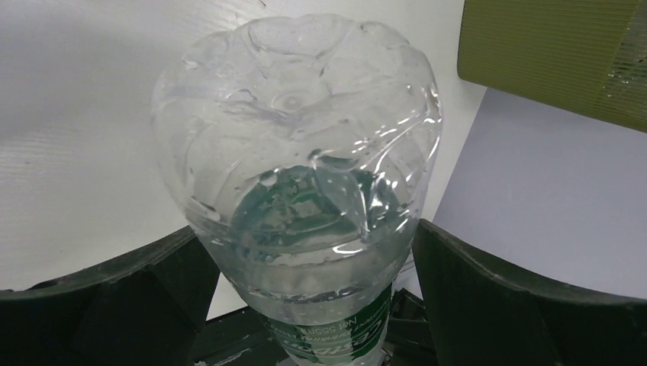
What depth does the camera see the surface at <11, 240> at? Give it in cm. No need to be exact. Reply in plain English. In camera coordinates, the surface at <11, 240> has a depth of 19 centimeters.
Work out how far the surface at <570, 233> is from the camera's viewpoint. Give it in cm. No need to be exact. Reply in plain English. The z-distance from the camera to the surface at <570, 233> is 66 centimeters.
From the camera, how far is the surface at <486, 273>? Give it in cm. No need to be exact. Reply in plain English. The camera sees the surface at <486, 273> at a depth of 8 centimeters.
